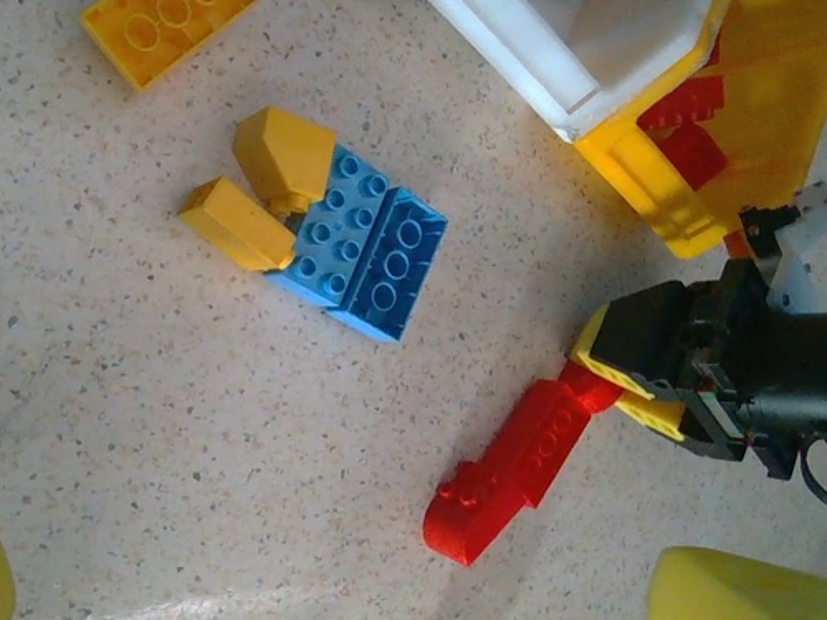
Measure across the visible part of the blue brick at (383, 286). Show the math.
Actual size ≈ 6.8 cm
Endpoints: (361, 331), (425, 204)
Size in the image = √((425 − 361)² + (331 − 204)²) = 142 px
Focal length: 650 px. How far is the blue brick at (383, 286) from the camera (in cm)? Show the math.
Depth = focal length × actual size / size in the image = 650 × 6.8 / 142 = 31.1 cm
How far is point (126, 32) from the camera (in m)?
0.229
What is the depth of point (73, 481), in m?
0.250
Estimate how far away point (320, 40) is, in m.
0.291
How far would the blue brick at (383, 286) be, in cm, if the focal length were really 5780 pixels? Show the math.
Depth = focal length × actual size / size in the image = 5780 × 6.8 / 142 = 276.8 cm
